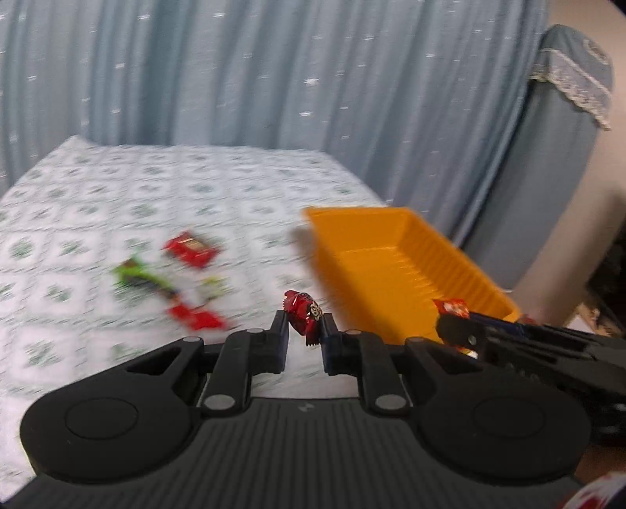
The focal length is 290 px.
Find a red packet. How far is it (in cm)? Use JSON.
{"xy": [191, 249], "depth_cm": 34.4}
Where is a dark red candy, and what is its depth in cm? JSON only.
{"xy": [303, 314], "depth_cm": 14.8}
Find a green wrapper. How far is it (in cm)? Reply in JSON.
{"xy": [137, 274], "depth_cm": 28.2}
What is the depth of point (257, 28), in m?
0.602
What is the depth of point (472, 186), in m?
1.239
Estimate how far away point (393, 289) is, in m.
0.407
